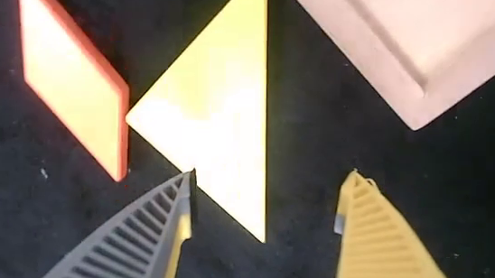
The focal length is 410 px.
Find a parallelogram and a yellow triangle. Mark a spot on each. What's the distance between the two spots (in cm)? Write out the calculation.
Parallelogram: at (72, 72), depth ≈ 14.6 cm
Yellow triangle: at (217, 113), depth ≈ 14.6 cm
Difference in the image plane ≈ 5.3 cm
Depth difference = 14.6 − 14.6 = 0.0 cm
Straight-line distance = √(difference in the image plane² + depth difference²) = √(5.3² + 0.0²) = 5.3 cm
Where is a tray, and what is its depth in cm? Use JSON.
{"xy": [371, 46], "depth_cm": 13.2}
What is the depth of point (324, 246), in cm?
16.3
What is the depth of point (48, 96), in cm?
15.1
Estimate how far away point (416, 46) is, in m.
0.133
